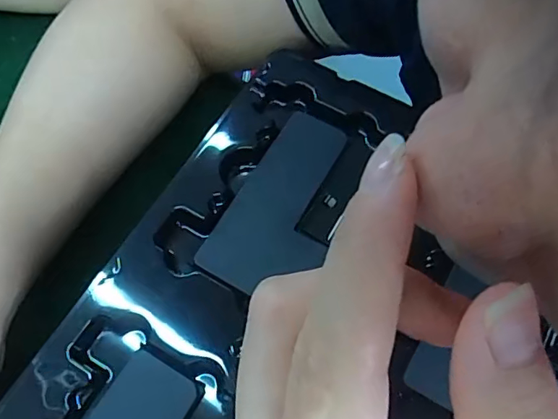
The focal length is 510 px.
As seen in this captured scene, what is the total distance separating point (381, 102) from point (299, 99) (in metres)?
0.042

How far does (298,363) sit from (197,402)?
0.410ft

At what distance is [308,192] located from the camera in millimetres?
243

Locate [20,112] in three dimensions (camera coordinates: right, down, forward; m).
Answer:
(-0.130, -0.049, 0.257)

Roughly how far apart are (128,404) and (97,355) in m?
0.024

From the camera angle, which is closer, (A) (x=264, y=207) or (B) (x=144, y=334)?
(B) (x=144, y=334)

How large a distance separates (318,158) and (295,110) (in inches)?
1.16

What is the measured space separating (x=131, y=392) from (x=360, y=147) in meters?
0.153

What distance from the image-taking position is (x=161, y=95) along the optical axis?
0.922ft

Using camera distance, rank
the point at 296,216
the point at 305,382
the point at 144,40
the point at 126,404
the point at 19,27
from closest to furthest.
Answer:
the point at 305,382, the point at 126,404, the point at 296,216, the point at 144,40, the point at 19,27

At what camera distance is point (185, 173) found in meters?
0.238

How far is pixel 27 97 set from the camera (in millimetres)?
262

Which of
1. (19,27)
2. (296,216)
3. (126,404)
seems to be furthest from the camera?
(19,27)

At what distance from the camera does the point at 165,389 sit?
0.203m

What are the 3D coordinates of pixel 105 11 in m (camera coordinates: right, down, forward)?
(-0.091, -0.103, 0.266)

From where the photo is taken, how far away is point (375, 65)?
30.3 cm

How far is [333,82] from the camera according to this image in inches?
10.31

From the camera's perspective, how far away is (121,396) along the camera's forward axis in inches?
7.99

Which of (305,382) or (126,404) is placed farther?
(126,404)

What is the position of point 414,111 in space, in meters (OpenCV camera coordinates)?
(0.069, -0.050, 0.258)

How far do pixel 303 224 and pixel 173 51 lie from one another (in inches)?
4.85

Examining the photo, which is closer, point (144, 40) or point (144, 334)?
point (144, 334)

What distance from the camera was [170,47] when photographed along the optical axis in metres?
0.277
